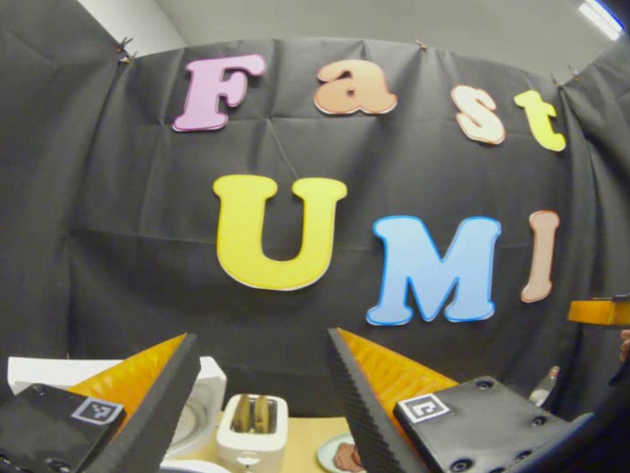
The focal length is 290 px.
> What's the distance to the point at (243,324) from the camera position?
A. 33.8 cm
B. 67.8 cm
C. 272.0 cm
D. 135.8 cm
B
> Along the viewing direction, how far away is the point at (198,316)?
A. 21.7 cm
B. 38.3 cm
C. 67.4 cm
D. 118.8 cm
C
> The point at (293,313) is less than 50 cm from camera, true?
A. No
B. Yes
A
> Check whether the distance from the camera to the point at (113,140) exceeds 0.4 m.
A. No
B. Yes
B
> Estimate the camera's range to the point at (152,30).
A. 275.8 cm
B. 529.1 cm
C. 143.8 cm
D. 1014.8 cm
C
